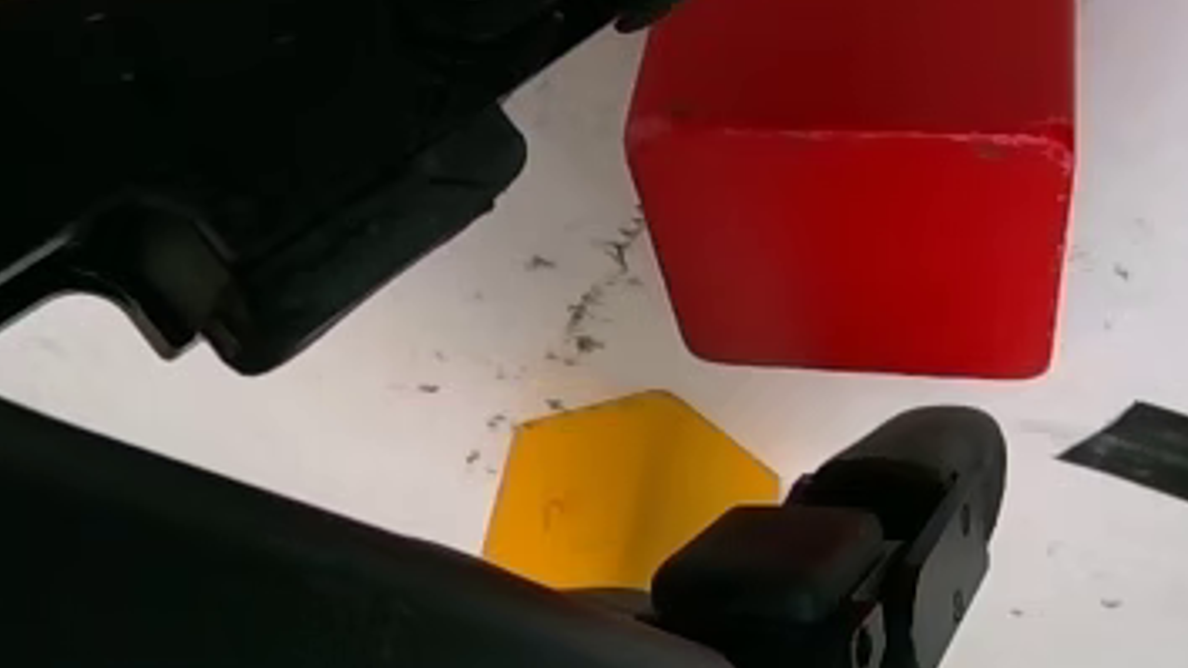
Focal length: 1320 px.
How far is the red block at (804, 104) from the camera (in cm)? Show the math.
True span ~ 4.7 cm
Edge pixels: (632, 104), (1075, 104)
Span in the image = 1075 - 632 = 443 px
Distance = focal length * true span / span in the image = 1320 * 4.7 / 443 = 14.0 cm
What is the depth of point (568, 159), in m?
0.232
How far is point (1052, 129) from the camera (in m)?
0.135
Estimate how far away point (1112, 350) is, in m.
0.246
